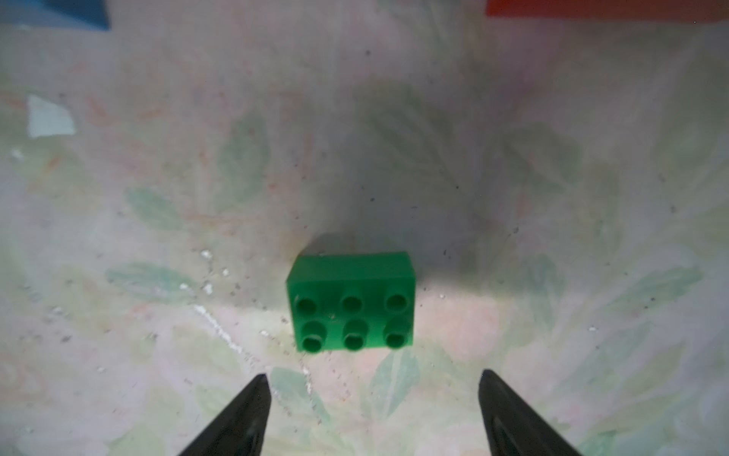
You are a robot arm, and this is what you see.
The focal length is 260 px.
**vertical offset of the green lego brick at x=350, y=293 from the tool axis in the gripper's own frame?**
Up: 31 millimetres.

**vertical offset of the pale floral tabletop sheet at x=216, y=138 from the tool axis in the gripper's own frame?**
Up: 76 millimetres.

**How far is it, along the gripper's heading, from the fingertips to the pale floral tabletop sheet at x=216, y=138?**
32 millimetres.

**You're trying to reach the pale floral tabletop sheet at x=216, y=138. Move left or right?**
Left.

**how far till the fingertips are even with the green lego brick at x=350, y=293**
9 millimetres.

